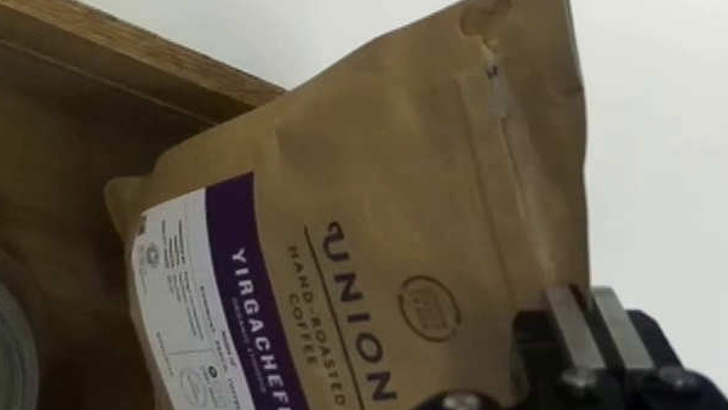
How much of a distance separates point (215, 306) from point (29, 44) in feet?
0.373

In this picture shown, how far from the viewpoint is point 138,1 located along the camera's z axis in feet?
1.273

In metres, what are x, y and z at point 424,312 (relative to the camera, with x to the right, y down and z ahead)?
(0.014, 0.025, 0.189)

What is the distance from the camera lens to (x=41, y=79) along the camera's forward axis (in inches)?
12.97

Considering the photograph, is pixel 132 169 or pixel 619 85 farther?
pixel 619 85

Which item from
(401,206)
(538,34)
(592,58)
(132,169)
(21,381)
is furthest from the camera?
(592,58)

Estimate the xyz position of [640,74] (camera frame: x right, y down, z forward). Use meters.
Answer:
(0.168, -0.079, 0.495)

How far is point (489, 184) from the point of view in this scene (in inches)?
6.77

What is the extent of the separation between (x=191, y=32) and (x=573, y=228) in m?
0.277

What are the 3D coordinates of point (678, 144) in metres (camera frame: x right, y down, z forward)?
(0.196, -0.037, 0.506)

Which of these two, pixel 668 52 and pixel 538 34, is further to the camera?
pixel 668 52

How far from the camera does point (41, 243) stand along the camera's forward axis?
367 millimetres

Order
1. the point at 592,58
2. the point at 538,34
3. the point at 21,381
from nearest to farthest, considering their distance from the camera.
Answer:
1. the point at 538,34
2. the point at 21,381
3. the point at 592,58

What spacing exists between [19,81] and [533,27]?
0.844 ft

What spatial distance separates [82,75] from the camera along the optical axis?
0.297m

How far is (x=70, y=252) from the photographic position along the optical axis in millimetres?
371

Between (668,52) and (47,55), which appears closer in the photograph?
(47,55)

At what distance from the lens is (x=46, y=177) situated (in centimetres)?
36.8

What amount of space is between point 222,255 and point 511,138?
0.307 ft

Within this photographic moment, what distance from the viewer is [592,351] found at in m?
0.139

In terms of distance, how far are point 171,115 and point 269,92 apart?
0.067 m

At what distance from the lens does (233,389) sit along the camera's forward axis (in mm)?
231

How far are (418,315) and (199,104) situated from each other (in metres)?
0.126
